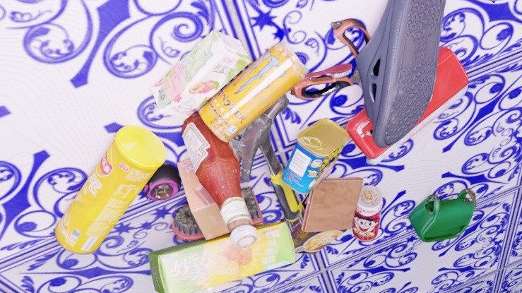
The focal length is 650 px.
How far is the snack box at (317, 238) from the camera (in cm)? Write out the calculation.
Opposite edges: (289, 231), (342, 231)
Actual size parallel to the image plane ≈ 10.0 cm
Apparent size = 342 - 289 = 53 px
Distance = focal length · actual size / apparent size = 650 · 10.0 / 53 = 122.6 cm
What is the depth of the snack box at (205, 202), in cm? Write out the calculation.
Opposite edges: (180, 159), (219, 236)
Actual size parallel to the image plane ≈ 13.0 cm
Apparent size = √((219 - 180)² + (236 - 159)²) = 86 px
Distance = focal length · actual size / apparent size = 650 · 13.0 / 86 = 98.3 cm
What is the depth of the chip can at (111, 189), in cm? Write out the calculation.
Opposite edges: (152, 132), (63, 247)
Actual size parallel to the image plane ≈ 20.4 cm
Apparent size = √((152 - 63)² + (247 - 132)²) = 145 px
Distance = focal length · actual size / apparent size = 650 · 20.4 / 145 = 91.4 cm
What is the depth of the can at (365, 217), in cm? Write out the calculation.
Opposite edges: (372, 185), (363, 242)
Actual size parallel to the image plane ≈ 11.2 cm
Apparent size = √((372 - 363)² + (242 - 185)²) = 58 px
Distance = focal length · actual size / apparent size = 650 · 11.2 / 58 = 125.5 cm
